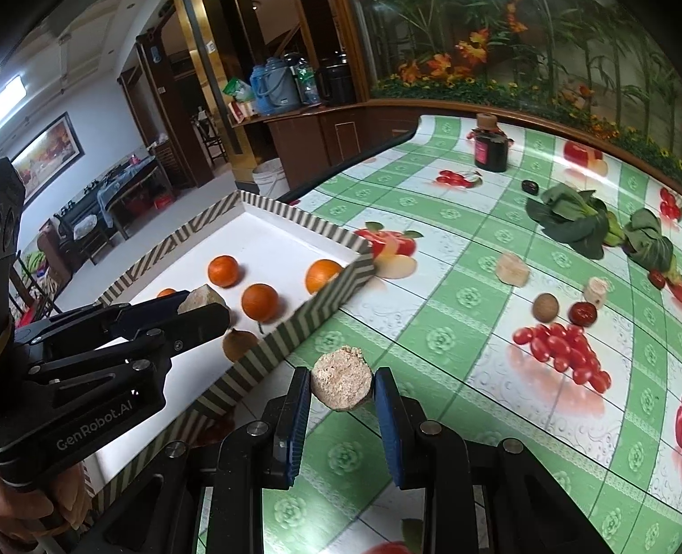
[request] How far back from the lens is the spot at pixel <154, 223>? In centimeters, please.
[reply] approx. 273.6 centimetres
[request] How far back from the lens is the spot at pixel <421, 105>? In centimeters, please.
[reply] approx. 101.6 centimetres
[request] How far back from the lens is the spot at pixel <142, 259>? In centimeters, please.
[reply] approx. 26.7 centimetres
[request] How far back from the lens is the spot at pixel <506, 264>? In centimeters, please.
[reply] approx. 20.3 centimetres
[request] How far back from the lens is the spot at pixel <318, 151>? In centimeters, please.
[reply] approx. 139.6 centimetres
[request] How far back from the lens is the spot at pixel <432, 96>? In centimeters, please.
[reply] approx. 99.8 centimetres
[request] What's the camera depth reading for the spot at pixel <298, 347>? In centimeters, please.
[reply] approx. 20.1 centimetres
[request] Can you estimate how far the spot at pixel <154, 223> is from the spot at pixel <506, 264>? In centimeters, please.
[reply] approx. 355.1 centimetres
